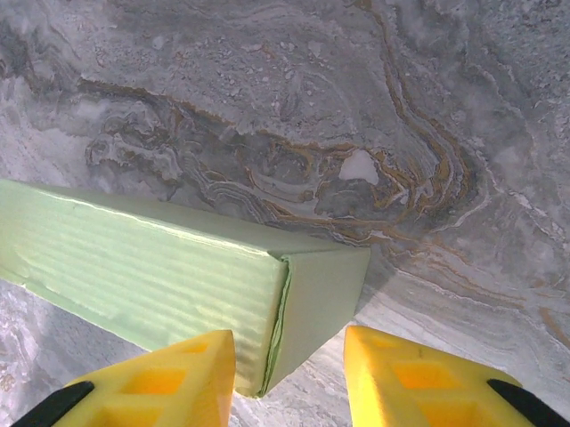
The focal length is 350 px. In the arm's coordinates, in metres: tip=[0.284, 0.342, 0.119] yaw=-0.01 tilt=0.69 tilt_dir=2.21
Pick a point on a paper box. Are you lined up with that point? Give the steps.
Paper box: at (158, 273)
Going straight down, the gripper lands at: (374, 295)
Offset right in the image ≈ -0.046 m
Offset up in the image ≈ 0.019 m
Image right, in the arm's axes = (cos(yaw), sin(yaw)) = (cos(-0.01), sin(-0.01)) = (1.000, -0.010)
Image up, in the arm's axes = (-sin(yaw), cos(yaw)) = (0.010, 1.000)
Move = offset right * image right + offset up * image up = -0.046 * (1.000, -0.010) + 0.019 * (0.010, 1.000) = (-0.046, 0.019) m
Goal = tip + move = (0.284, 0.342) + (-0.046, 0.019) = (0.238, 0.361) m
Length of the move = sqrt((-0.046)^2 + 0.019^2) = 0.050 m
Lined up (within 0.02 m)? 0.050 >= 0.02, so no
